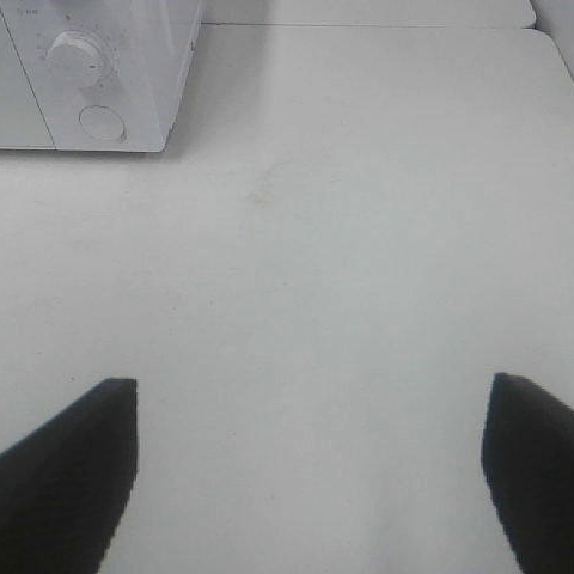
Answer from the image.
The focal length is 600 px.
**How far is the round button at (101, 122) laterally from where the fingertips are? No need to be exact.**
About 16 cm to the left, I think.

**What's the z-distance of the round button at (101, 122) from the camera? No need to be exact.**
Approximately 49 cm.

